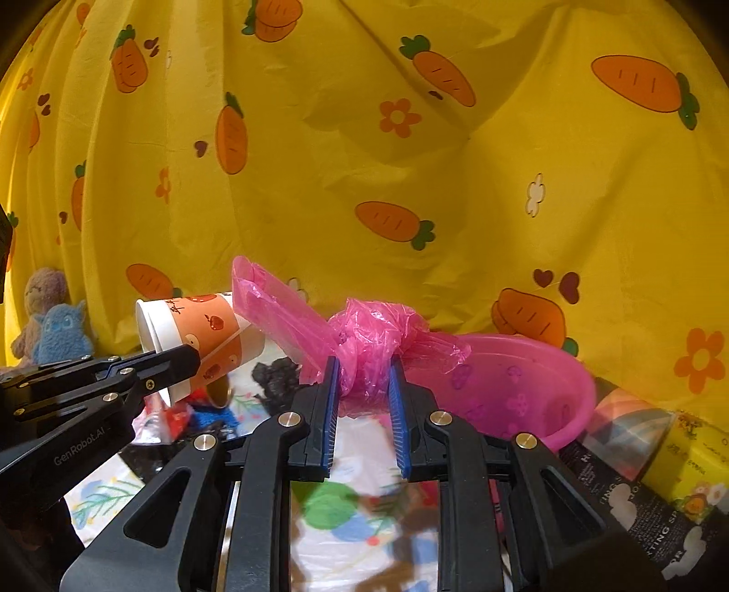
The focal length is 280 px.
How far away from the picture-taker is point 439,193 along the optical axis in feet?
1.770

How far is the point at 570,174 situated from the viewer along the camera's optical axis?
0.288 m

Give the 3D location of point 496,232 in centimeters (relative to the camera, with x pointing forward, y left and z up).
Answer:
(48.3, -25.5, 12.6)

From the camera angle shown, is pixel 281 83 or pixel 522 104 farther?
pixel 281 83

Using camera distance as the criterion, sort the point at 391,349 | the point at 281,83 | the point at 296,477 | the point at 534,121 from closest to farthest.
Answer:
the point at 296,477, the point at 391,349, the point at 534,121, the point at 281,83

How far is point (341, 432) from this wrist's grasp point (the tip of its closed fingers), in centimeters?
21.6

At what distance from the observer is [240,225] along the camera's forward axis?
0.439 meters

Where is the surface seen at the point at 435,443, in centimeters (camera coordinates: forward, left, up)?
(7.3, -2.1, -4.3)

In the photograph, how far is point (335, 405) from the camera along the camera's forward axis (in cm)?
9.3

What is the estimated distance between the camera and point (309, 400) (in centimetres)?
9.1

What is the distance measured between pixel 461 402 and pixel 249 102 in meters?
0.663

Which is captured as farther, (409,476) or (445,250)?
(445,250)

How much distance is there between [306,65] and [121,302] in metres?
0.656

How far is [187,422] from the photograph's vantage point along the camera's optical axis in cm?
26.5

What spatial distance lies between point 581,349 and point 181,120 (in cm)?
79.8

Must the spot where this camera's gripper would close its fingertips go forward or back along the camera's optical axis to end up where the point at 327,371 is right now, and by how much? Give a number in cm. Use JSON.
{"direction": "back", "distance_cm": 2.2}

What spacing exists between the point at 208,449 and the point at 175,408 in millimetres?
289

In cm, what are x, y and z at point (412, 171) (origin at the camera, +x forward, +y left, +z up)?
(52.5, -10.1, 25.8)

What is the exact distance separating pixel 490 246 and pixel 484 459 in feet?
1.700

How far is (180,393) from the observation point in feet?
0.433

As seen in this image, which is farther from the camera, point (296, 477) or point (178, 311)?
point (178, 311)

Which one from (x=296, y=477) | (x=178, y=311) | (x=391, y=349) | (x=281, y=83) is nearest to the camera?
(x=296, y=477)

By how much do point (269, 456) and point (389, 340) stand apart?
2.63 inches

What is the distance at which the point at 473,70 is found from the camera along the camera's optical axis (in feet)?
1.062

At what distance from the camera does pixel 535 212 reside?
365 mm

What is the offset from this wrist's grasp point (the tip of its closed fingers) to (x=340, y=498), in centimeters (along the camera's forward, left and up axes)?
(8.5, 2.1, -15.1)

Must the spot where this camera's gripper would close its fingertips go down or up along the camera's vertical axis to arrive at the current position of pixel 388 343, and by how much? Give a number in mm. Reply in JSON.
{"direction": "up", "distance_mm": 18}
